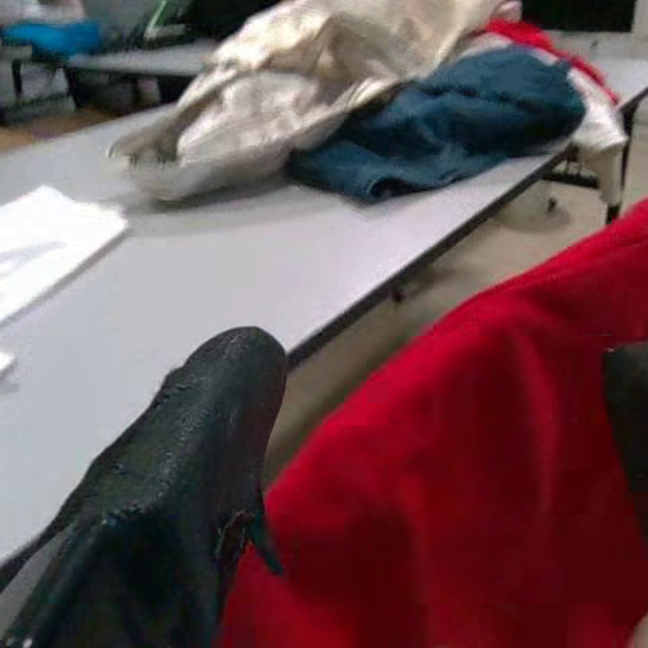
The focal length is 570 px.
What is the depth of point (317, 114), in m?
0.607
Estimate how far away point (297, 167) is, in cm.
60.7
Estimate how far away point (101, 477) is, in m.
0.061
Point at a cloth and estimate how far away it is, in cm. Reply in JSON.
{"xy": [498, 103], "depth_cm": 62.7}
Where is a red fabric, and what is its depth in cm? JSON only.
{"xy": [523, 34], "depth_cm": 85.0}
